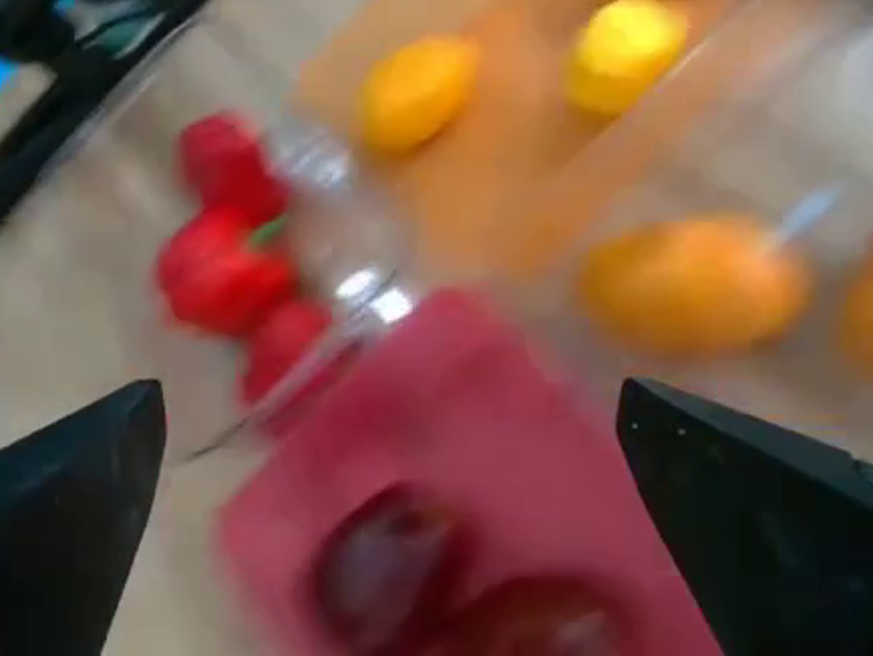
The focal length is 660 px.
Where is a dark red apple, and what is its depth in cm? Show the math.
Position in the image: (393, 556)
Edges: (342, 522), (438, 617)
Size in pixels = √((438 - 342)² + (617 - 522)²) = 135 px
Actual size ≈ 5.9 cm
Depth = focal length × actual size / size in pixels = 660 × 5.9 / 135 = 28.8 cm
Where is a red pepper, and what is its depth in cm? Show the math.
Position in the image: (226, 280)
Edges: (174, 315), (271, 234)
Size in pixels = √((271 - 174)² + (315 - 234)²) = 126 px
Actual size ≈ 7.9 cm
Depth = focal length × actual size / size in pixels = 660 × 7.9 / 126 = 41.4 cm
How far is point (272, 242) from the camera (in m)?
0.42
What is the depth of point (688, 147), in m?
0.35
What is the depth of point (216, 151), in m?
0.41
